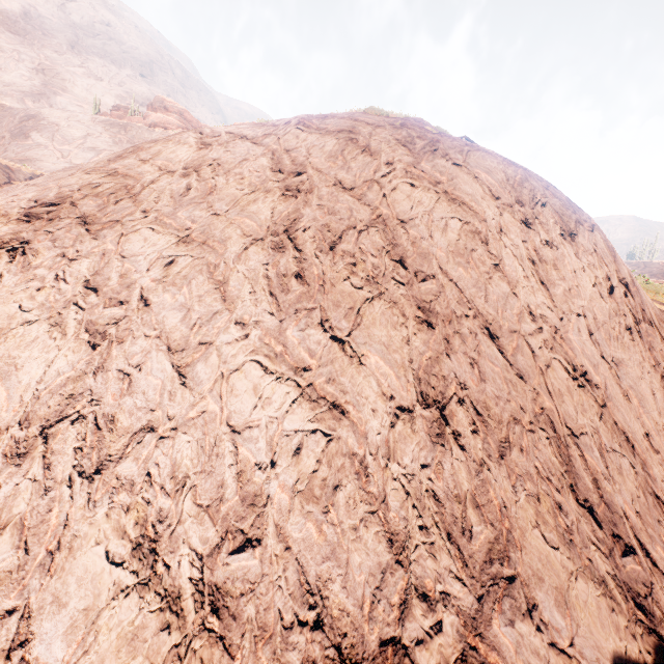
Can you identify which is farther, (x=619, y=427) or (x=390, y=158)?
(x=390, y=158)

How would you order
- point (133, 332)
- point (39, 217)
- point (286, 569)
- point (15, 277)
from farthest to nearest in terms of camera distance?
point (39, 217), point (15, 277), point (133, 332), point (286, 569)

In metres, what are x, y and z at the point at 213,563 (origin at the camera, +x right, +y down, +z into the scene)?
(-1.03, 2.01, 2.87)

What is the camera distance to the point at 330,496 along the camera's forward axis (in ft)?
11.0

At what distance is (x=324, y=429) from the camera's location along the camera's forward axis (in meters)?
3.74

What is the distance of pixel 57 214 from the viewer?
227 inches

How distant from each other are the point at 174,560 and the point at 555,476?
13.7 ft

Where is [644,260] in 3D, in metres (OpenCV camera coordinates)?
(61.18, -13.90, 64.94)

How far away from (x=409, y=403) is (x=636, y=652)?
10.2 feet

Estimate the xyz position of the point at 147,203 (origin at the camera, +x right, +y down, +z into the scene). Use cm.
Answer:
(-339, -236, 611)

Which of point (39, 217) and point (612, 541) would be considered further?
point (39, 217)

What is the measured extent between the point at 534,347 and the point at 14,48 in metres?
95.3

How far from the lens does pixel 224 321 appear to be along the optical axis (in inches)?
175

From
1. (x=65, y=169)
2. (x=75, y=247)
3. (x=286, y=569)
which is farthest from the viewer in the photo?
(x=65, y=169)

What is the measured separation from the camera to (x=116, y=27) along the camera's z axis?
76.1m

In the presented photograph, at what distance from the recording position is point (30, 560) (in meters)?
2.72

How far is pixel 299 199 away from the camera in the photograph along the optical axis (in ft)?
20.0

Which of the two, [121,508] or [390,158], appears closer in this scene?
[121,508]

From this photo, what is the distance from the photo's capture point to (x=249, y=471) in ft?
11.1

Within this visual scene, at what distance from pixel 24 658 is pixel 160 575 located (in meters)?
0.91

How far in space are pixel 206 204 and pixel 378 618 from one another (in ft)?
21.0

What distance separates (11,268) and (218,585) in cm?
506

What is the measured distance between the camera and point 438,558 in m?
3.21
